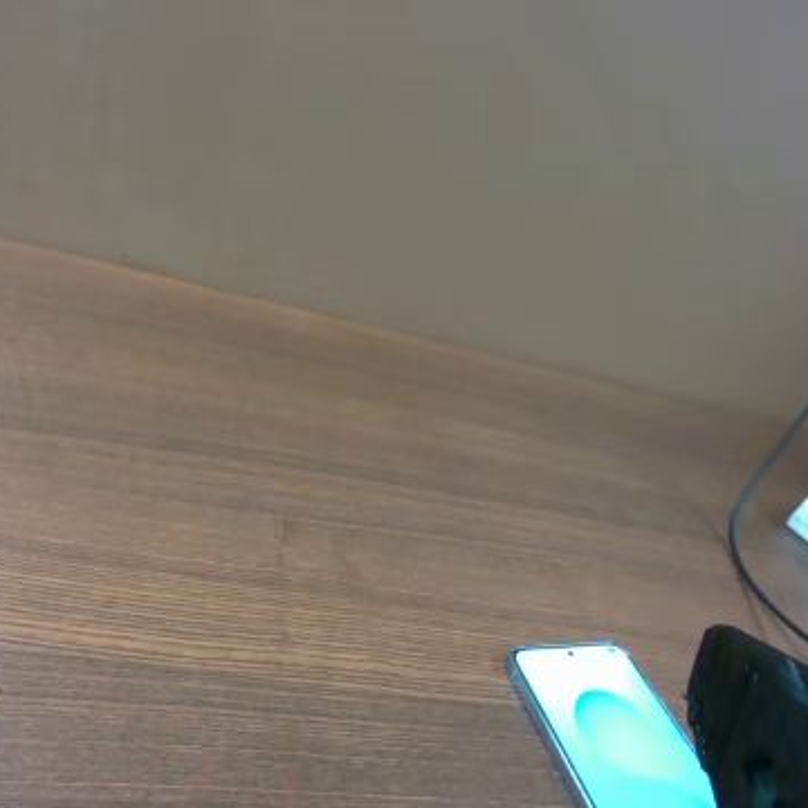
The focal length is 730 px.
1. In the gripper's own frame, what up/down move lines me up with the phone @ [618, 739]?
197 mm down
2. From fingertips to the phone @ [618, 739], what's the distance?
about 275 mm
